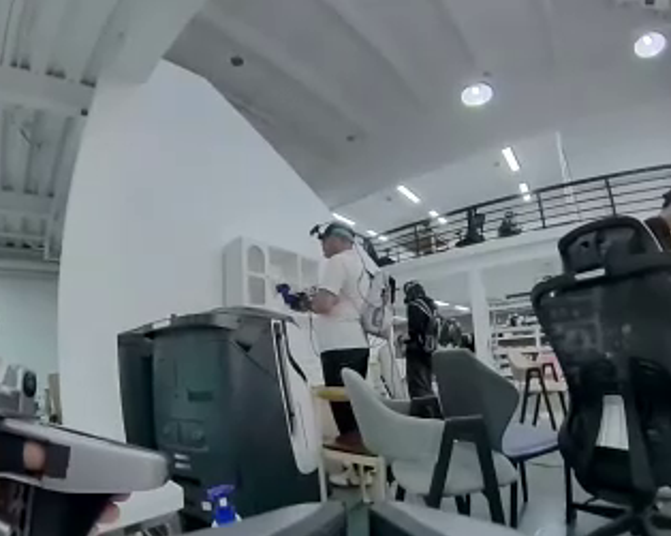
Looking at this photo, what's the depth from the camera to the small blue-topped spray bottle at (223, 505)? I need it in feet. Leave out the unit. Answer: 1.2
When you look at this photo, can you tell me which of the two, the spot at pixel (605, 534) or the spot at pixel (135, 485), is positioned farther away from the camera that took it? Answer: spot at pixel (605, 534)
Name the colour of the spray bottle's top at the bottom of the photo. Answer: The spray bottle's top is blue.
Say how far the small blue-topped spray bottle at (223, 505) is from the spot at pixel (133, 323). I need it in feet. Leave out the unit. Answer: 7.1
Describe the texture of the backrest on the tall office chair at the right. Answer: See-through mesh
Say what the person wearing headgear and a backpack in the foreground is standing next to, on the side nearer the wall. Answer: The person is standing next to a large dark cabinet-like box.
